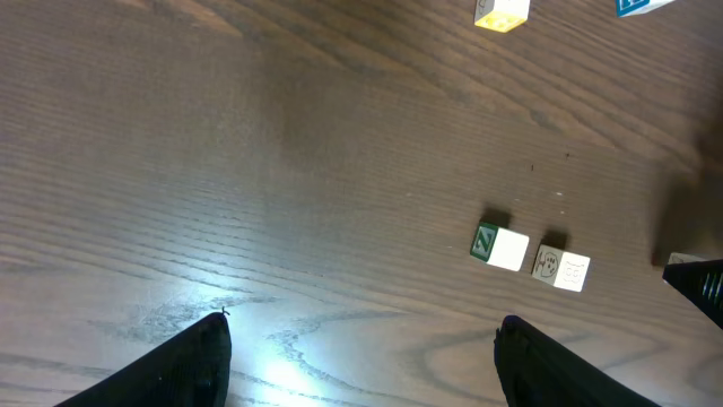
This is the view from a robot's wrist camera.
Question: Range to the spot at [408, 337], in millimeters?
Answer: Approx. 311 millimeters

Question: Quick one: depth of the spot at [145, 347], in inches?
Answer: Approx. 10 inches

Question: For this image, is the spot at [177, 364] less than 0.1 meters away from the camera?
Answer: Yep

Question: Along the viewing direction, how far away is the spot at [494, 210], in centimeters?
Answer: Approx. 32 centimeters

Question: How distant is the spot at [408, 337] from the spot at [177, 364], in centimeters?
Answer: Approx. 26 centimeters

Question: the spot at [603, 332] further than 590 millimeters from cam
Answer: Nope

